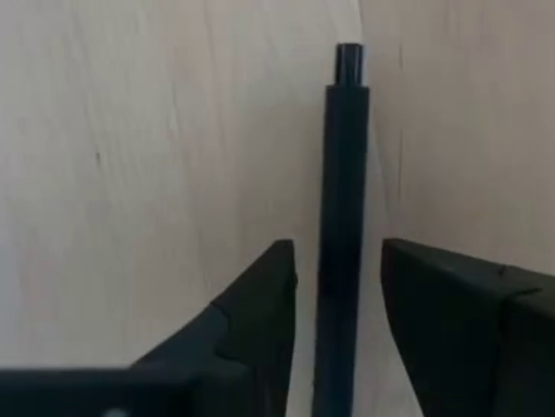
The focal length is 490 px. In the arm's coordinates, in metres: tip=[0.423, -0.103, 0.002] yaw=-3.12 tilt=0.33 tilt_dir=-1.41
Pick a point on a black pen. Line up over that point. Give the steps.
Black pen: at (342, 226)
Where the gripper would land: (339, 257)
Error right in the image: about 0.001 m
Error up in the image: about 0.008 m
Image right, in the arm's axes = (cos(yaw), sin(yaw)) = (cos(-3.12), sin(-3.12)) = (-1.000, -0.022)
Image up, in the arm's axes = (-sin(yaw), cos(yaw)) = (0.022, -1.000)
Move = error right * image right + error up * image up = 0.001 * (-1.000, -0.022) + 0.008 * (0.022, -1.000) = (-0.001, -0.008) m
New position = tip + move = (0.423, -0.103) + (-0.001, -0.008) = (0.422, -0.111) m
Length of the move = sqrt((-0.001)^2 + (-0.008)^2) = 0.008 m
Lined up before moving (within 0.02 m)? 0.008 < 0.02, so yes
